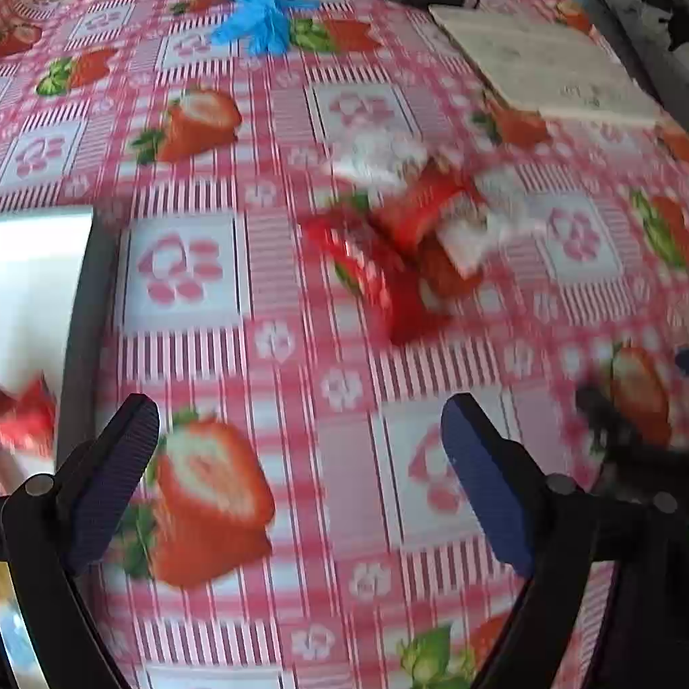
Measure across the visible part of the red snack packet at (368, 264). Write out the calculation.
True span ≈ 8.1 cm
Edge pixels: (326, 212), (424, 333)
Apparent span = √((424 − 326)² + (333 − 212)²) = 156 px
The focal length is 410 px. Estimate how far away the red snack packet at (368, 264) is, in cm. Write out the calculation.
Distance from the camera = focal length × true span ÷ apparent span = 410 × 8.1 ÷ 156 = 21.3 cm
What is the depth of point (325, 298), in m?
0.213
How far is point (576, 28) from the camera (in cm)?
38.7
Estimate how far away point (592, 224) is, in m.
0.239
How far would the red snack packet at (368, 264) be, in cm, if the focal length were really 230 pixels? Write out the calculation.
Distance from the camera = focal length × true span ÷ apparent span = 230 × 8.1 ÷ 156 = 11.9 cm
